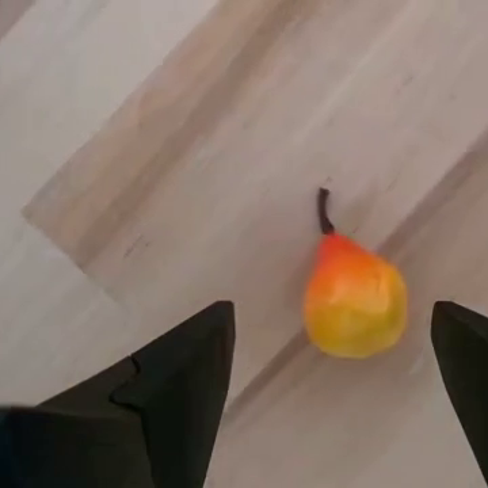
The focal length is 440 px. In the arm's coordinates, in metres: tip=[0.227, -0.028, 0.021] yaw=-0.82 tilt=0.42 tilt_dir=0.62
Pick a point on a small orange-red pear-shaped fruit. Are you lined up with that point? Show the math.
Small orange-red pear-shaped fruit: at (357, 290)
Spot straight below the gripper: (333, 322)
Offset right in the image ≈ 0.006 m
Offset up in the image ≈ 0.008 m
Image right, in the arm's axes = (cos(yaw), sin(yaw)) = (cos(-0.82), sin(-0.82)) = (0.682, -0.731)
Image up, in the arm's axes = (-sin(yaw), cos(yaw)) = (0.731, 0.682)
Move = offset right × image right + offset up × image up = 0.006 × (0.682, -0.731) + 0.008 × (0.731, 0.682) = (0.010, 0.001) m
New position = tip + move = (0.227, -0.028) + (0.010, 0.001) = (0.237, -0.027) m
Distance to move = √(0.010² + 0.001²) = 0.010 m
Lined up (within 0.02 m)? 0.010 < 0.02, so yes
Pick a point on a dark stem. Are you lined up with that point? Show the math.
Dark stem: at (327, 228)
Spot straight below the gripper: (333, 322)
Offset right in the image ≈ 0.002 m
Offset up in the image ≈ 0.027 m
Image right, in the arm's axes = (cos(yaw), sin(yaw)) = (cos(-0.82), sin(-0.82)) = (0.682, -0.731)
Image up, in the arm's axes = (-sin(yaw), cos(yaw)) = (0.731, 0.682)
Move = offset right × image right + offset up × image up = 0.002 × (0.682, -0.731) + 0.027 × (0.731, 0.682) = (0.021, 0.017) m
New position = tip + move = (0.227, -0.028) + (0.021, 0.017) = (0.248, -0.011) m
Distance to move = √(0.021² + 0.017²) = 0.027 m
Lined up (within 0.02 m)? 0.027 ≥ 0.02, so no
